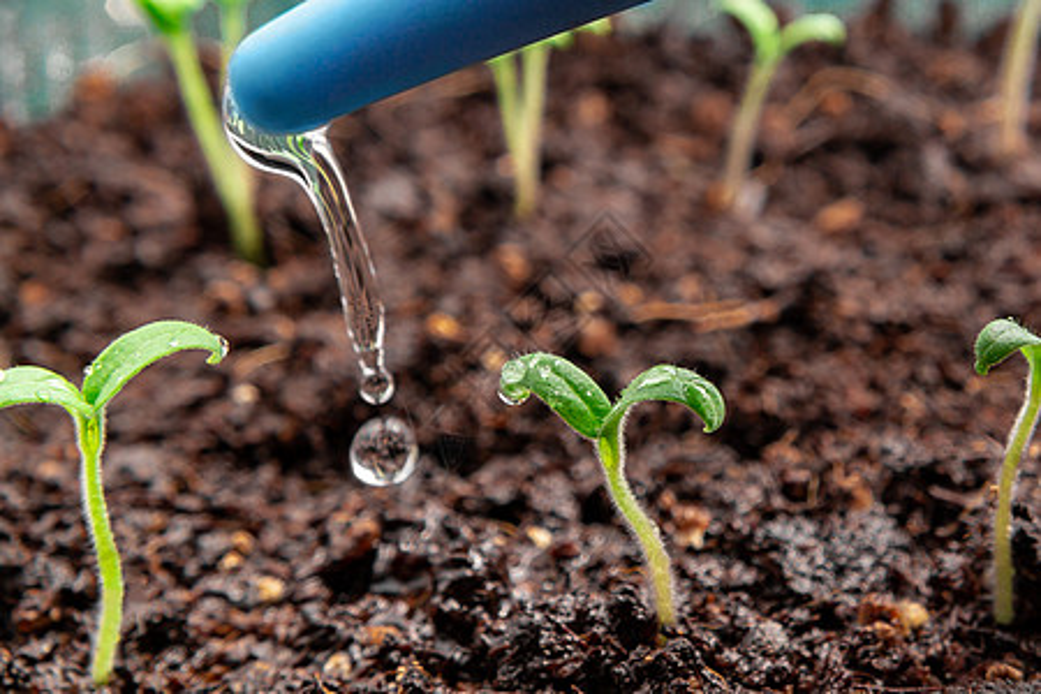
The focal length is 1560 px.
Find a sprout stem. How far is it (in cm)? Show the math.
Position in the image: (216, 146)
Endpoints: (174, 31), (257, 262)
Span in the image = √((257 − 174)² + (262 − 31)²) = 245 px
Real span ≈ 3.1 cm
Depth = focal length × real span / span in the image = 1560 × 3.1 / 245 = 19.7 cm
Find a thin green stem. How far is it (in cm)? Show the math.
Position in the image: (100, 547)
Endpoints: (91, 417), (107, 681)
Span in the image = √((107 − 91)² + (681 − 417)²) = 264 px
Real span ≈ 2.3 cm
Depth = focal length × real span / span in the image = 1560 × 2.3 / 264 = 13.6 cm
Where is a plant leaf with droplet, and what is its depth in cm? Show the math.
Position in the image: (144, 355)
Endpoints: (84, 382), (209, 331)
Span in the image = √((209 − 84)² + (382 − 331)²) = 135 px
Real span ≈ 1.1 cm
Depth = focal length × real span / span in the image = 1560 × 1.1 / 135 = 12.7 cm
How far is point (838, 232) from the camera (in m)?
0.203
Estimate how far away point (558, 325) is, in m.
0.184
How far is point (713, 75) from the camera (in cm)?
24.0
